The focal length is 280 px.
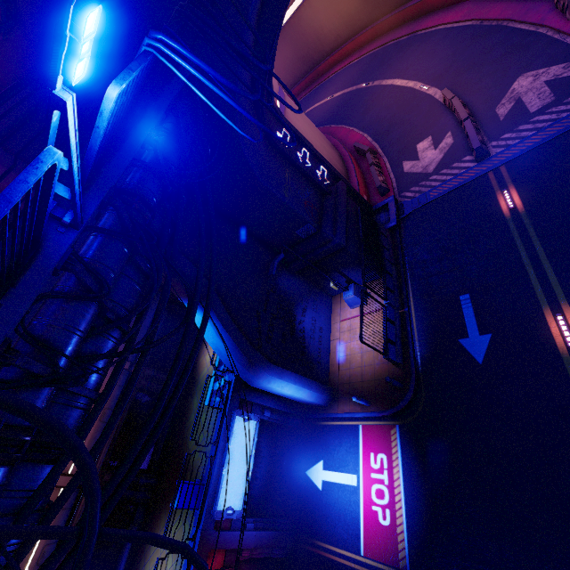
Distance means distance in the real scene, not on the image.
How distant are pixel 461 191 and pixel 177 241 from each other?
1396 cm

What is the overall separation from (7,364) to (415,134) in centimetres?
2283

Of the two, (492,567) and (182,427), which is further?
(182,427)

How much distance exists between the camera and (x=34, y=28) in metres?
8.31

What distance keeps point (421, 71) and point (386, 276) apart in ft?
62.3

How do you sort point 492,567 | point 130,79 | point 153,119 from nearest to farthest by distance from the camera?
1. point 130,79
2. point 153,119
3. point 492,567

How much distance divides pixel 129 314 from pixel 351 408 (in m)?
10.8

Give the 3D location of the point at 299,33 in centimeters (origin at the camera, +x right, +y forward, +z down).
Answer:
(192, 3731, -3294)

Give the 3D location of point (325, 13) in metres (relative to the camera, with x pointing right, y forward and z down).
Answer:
(4.74, 33.34, -31.73)

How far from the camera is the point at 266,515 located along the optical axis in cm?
1295

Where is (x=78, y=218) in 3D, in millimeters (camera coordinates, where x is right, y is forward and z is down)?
(-3241, 4480, -1043)

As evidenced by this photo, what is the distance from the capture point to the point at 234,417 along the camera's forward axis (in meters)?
12.1

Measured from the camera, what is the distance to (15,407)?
191 cm

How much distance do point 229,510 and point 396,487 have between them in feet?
21.0

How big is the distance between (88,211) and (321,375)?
12710 millimetres

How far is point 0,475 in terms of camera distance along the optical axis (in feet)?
13.2

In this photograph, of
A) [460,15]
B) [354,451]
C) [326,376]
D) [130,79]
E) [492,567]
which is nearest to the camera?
[130,79]

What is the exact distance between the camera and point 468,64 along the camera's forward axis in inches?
723

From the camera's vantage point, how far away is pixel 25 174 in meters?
2.43

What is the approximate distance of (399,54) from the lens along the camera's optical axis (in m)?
26.2

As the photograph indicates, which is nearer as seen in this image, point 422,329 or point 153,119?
point 153,119

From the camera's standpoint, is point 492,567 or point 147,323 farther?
point 147,323

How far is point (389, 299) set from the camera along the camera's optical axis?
13.3 meters
